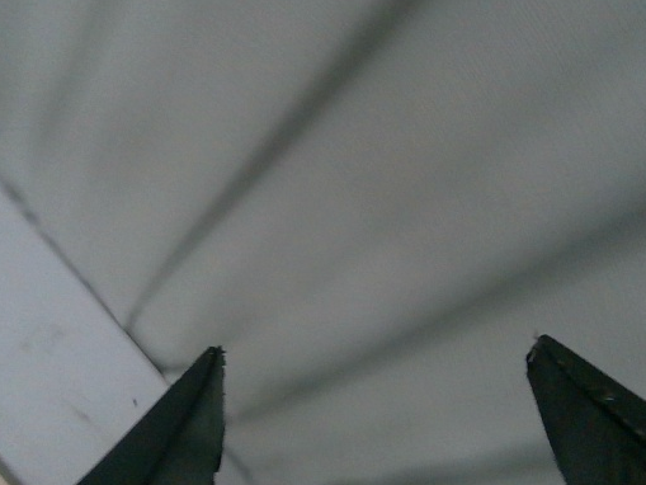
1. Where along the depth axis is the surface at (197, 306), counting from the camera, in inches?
approximately 13.6 in
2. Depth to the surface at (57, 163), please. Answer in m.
approximately 0.362 m
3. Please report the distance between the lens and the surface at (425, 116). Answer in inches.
approximately 7.8 in
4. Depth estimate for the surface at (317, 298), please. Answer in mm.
approximately 269 mm
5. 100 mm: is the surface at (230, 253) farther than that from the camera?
yes
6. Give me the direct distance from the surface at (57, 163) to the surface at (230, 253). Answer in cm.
approximately 16.3 cm
